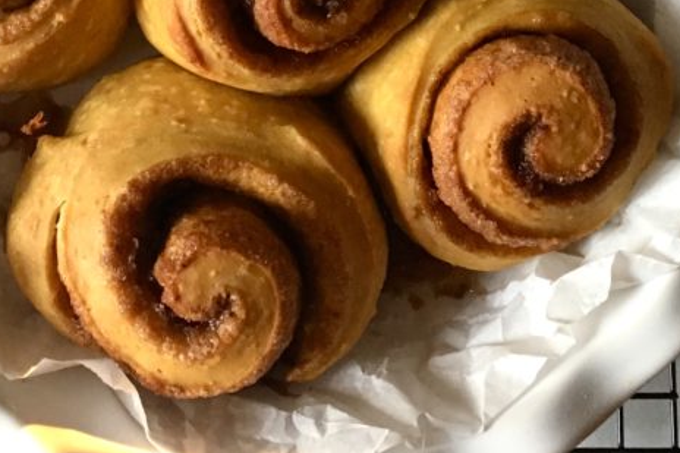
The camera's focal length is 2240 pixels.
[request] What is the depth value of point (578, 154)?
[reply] 52.5 cm
